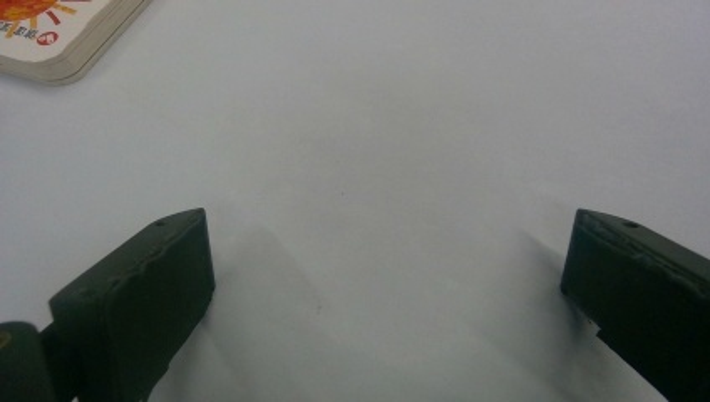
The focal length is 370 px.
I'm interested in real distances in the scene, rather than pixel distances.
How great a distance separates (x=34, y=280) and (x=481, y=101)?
0.475ft

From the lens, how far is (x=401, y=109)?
0.124 meters

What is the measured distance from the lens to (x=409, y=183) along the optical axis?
112 millimetres

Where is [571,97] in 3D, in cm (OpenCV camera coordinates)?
(7.6, -3.6, 12.6)

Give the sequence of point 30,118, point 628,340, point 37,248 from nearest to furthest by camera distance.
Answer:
point 628,340, point 37,248, point 30,118

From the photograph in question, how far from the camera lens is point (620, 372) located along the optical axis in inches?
3.12

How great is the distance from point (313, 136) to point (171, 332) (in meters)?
0.072

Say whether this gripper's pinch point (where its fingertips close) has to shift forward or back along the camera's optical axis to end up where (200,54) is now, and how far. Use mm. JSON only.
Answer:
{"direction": "forward", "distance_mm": 24}

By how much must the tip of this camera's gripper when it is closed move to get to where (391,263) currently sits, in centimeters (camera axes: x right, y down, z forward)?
(0.1, 1.1, -1.2)

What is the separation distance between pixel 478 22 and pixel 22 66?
165mm

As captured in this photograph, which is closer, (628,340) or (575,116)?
(628,340)

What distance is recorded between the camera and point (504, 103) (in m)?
0.125

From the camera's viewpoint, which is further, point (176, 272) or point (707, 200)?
point (707, 200)

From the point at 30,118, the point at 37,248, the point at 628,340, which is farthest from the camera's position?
the point at 30,118

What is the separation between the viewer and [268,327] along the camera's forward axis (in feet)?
0.307

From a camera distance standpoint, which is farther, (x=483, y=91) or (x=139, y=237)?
(x=483, y=91)

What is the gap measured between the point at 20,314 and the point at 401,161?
0.358 feet

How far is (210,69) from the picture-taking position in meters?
0.132

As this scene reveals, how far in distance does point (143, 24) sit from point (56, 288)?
105 mm

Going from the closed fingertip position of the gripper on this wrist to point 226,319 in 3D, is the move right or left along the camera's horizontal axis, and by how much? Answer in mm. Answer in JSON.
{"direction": "left", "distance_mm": 42}

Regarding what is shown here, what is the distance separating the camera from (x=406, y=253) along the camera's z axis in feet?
0.335

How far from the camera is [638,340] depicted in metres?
0.066

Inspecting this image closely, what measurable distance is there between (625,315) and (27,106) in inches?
7.16

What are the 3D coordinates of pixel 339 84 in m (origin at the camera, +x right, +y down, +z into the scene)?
(-0.005, -0.041, 0.129)

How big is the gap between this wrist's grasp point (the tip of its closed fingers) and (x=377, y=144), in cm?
2.5

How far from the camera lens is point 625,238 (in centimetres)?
6.8

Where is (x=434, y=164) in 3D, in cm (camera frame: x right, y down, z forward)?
(2.5, -1.1, 11.5)
